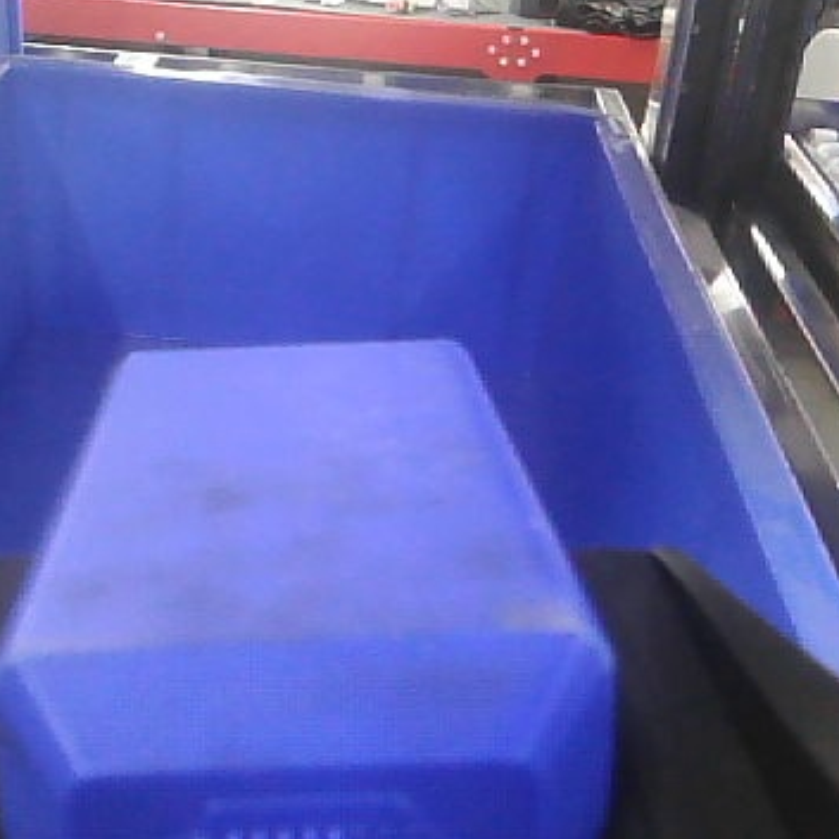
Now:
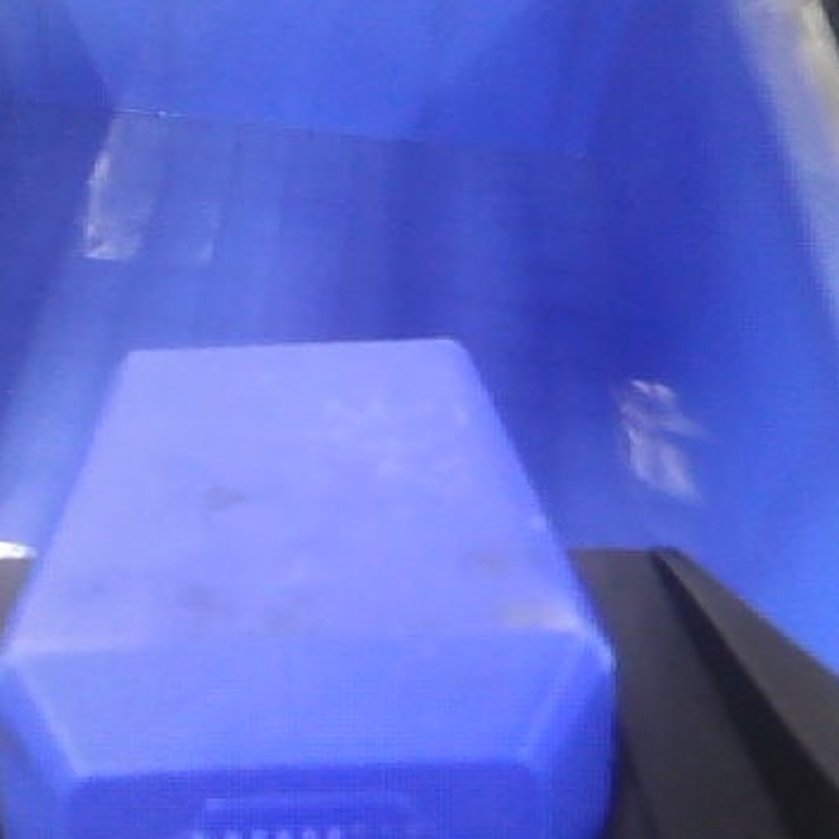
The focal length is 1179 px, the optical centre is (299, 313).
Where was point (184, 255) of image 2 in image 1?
hidden
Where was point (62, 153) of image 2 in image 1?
[77, 367]
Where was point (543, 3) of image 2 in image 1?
[488, 241]
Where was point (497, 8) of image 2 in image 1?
[451, 245]
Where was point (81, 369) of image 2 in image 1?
hidden
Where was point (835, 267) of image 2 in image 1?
[716, 395]
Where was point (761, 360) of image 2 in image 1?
[672, 489]
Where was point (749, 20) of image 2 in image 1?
[647, 232]
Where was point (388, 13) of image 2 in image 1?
[360, 249]
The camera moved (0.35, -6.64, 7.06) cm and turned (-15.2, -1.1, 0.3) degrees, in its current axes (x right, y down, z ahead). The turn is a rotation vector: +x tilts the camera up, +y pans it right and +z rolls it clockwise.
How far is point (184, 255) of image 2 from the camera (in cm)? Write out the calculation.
In image 1: hidden, so can't triangulate
Estimated depth ≈ 54.9 cm
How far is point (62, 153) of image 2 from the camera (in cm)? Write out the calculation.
In image 1: (77, 367)
Lens distortion: small
With the camera's turn undone = (77, 367) rotated by (15.2, 1.1, -0.3) degrees = (95, 51)
Shift in y = 51 - 153 = -102 px
Pixels from centre = 51 - 313 = -262 px
Depth = (focal length · move down - pixels from centre · move ahead) / shift = (1179 · (-6.64) - (-262) · 7.06) / (-102) = (-7828.56 - (-1849.72)) / (-102) = -5978.84 / (-102) = 58.6 cm
